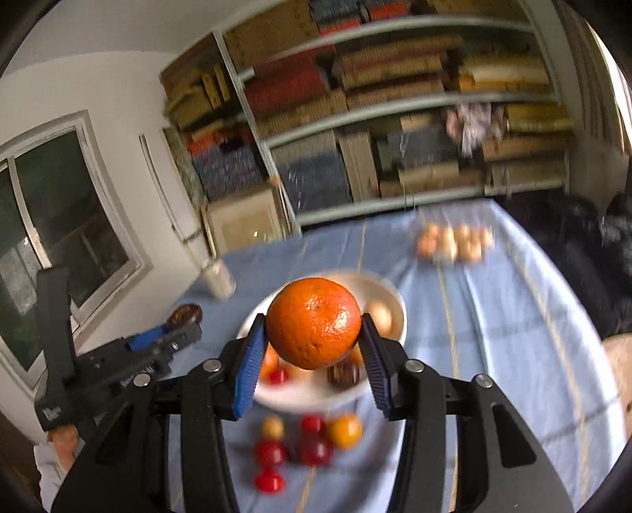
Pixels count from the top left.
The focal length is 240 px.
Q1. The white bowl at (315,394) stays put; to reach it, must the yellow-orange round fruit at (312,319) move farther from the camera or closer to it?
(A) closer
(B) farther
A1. B

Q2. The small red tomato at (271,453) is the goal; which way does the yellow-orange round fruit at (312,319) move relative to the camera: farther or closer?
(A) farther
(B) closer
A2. A

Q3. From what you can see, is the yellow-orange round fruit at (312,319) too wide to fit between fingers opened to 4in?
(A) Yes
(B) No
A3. B

